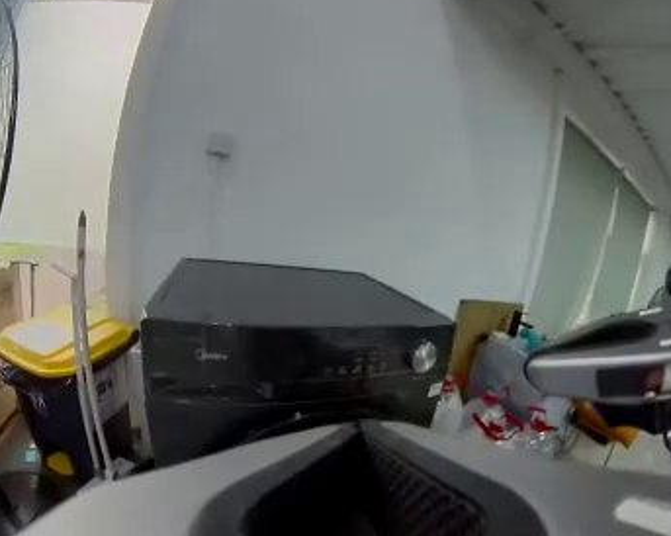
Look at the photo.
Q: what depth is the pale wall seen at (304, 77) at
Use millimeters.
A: 1052 millimeters
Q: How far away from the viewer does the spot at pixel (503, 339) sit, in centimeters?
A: 155.8 centimeters
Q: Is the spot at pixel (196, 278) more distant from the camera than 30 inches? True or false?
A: false
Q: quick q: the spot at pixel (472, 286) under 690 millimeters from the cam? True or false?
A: false
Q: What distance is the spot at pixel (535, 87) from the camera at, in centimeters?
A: 150.1 centimeters
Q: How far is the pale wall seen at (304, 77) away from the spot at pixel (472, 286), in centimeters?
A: 136.8 centimeters
